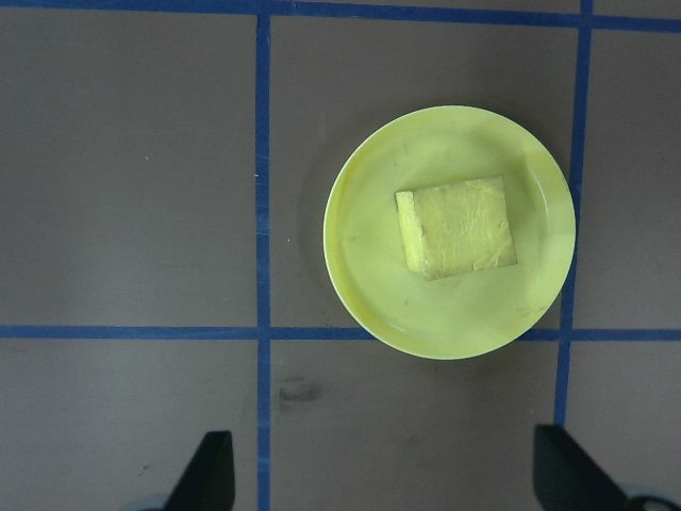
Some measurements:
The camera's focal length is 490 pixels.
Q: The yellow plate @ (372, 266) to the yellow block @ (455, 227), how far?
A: 0.075 m
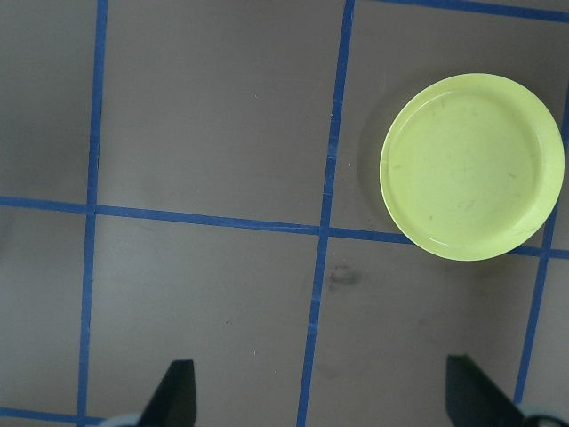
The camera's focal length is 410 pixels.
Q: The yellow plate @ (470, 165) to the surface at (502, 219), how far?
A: 0.065 m
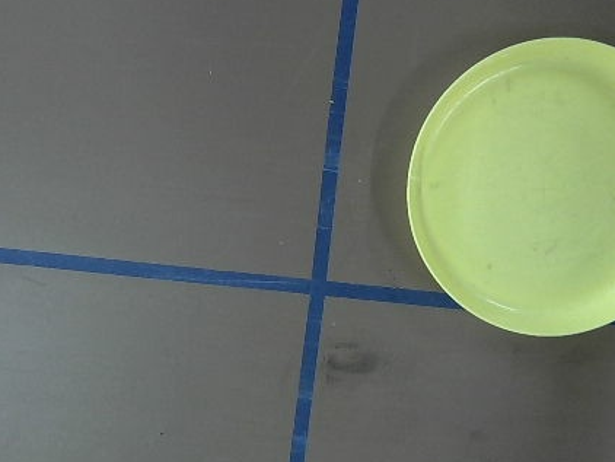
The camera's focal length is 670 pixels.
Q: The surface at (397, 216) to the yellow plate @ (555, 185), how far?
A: 0.103 m
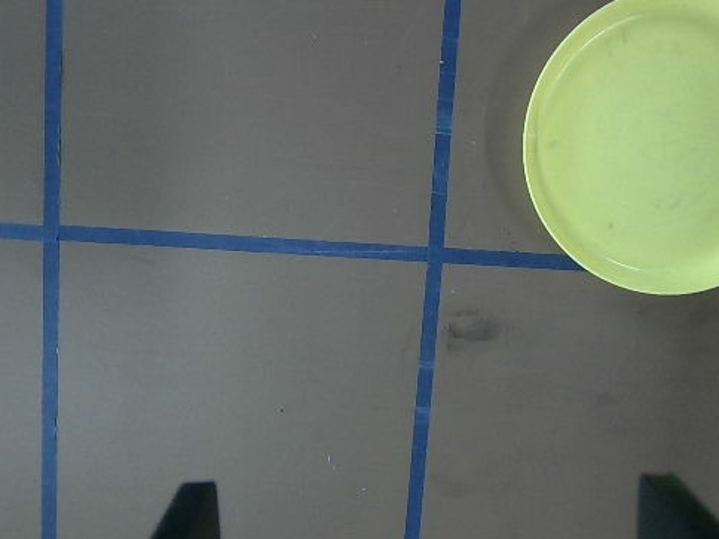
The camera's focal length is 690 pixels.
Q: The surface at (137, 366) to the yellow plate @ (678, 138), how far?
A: 0.372 m
